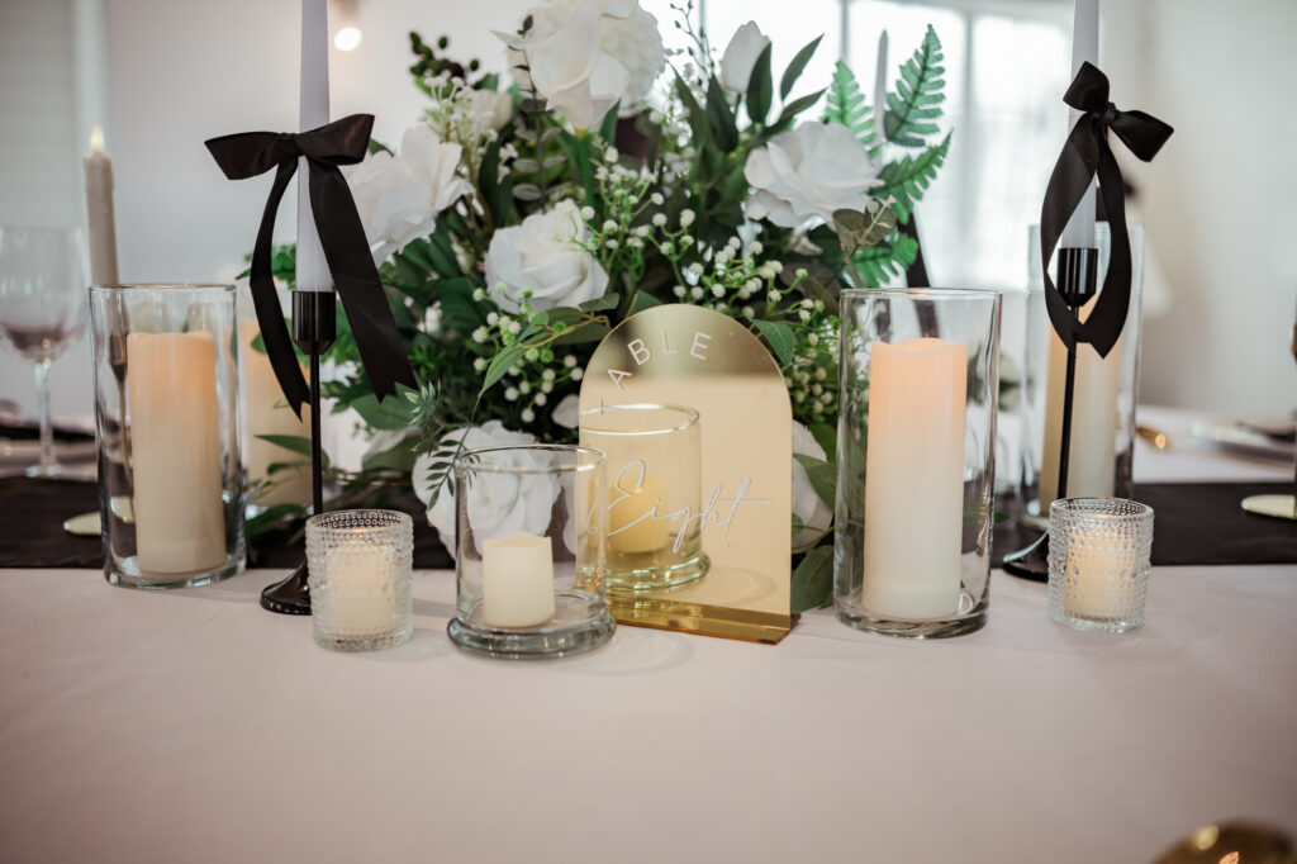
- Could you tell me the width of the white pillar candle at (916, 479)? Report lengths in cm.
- 5.8cm
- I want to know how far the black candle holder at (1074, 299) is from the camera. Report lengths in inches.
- 37.6in
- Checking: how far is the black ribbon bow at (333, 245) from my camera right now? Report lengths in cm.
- 88.2cm
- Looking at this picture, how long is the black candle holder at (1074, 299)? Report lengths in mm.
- 230mm
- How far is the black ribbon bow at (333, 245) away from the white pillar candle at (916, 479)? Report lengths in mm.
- 391mm
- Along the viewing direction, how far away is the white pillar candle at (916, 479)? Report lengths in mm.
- 841mm
